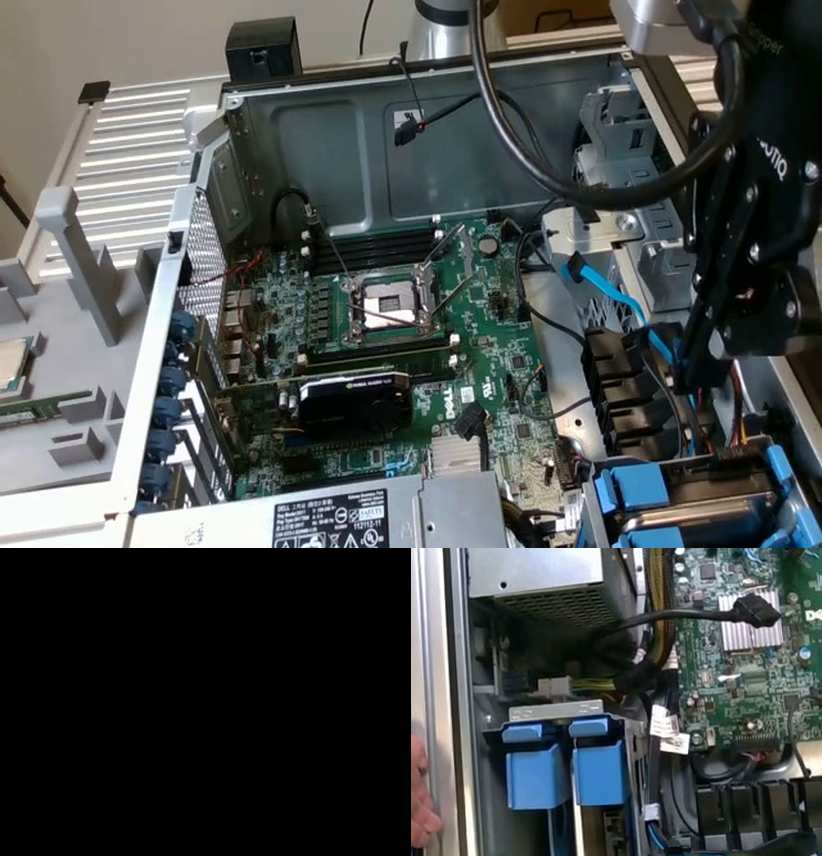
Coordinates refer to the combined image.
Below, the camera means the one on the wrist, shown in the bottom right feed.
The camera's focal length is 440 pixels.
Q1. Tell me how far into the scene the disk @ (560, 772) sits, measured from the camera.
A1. approx. 20.8 cm

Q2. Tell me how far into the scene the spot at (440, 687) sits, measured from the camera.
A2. approx. 38.8 cm

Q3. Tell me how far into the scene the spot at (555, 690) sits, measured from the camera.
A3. approx. 25.9 cm

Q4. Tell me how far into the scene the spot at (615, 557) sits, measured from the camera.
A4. approx. 24.1 cm

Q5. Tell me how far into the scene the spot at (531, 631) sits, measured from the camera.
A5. approx. 24.7 cm

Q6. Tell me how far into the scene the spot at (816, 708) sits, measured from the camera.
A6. approx. 31.5 cm

